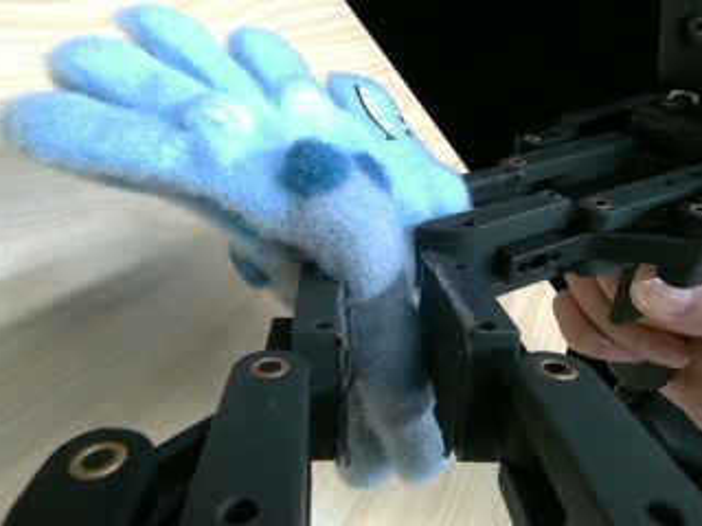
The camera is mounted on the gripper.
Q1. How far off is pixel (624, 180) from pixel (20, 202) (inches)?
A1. 8.0

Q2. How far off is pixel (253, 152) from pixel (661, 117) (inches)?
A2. 5.5

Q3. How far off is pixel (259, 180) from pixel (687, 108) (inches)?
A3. 6.1

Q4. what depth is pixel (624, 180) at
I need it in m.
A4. 0.162

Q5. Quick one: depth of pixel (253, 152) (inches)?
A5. 3.5

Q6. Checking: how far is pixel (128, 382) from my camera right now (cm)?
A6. 15.4

